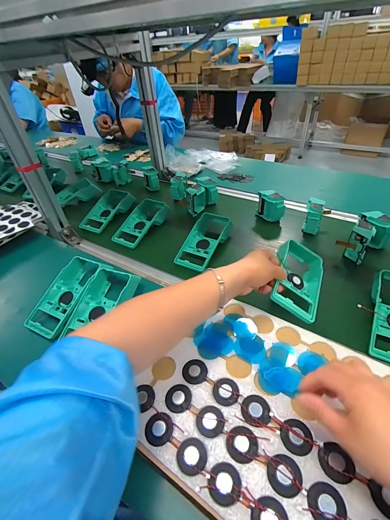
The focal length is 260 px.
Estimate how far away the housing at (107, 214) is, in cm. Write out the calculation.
Edges: (124, 191), (91, 232)
Real span ~ 16.7 cm
Span in pixels = sqrt((124 - 91)**2 + (232 - 191)**2) = 53 px
Distance = focal length * real span / span in pixels = 260 * 16.7 / 53 = 81.9 cm
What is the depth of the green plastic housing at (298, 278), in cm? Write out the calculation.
Edges: (303, 245), (291, 314)
Real span ~ 13.2 cm
Span in pixels = sqrt((303 - 291)**2 + (314 - 245)**2) = 70 px
Distance = focal length * real span / span in pixels = 260 * 13.2 / 70 = 49.0 cm
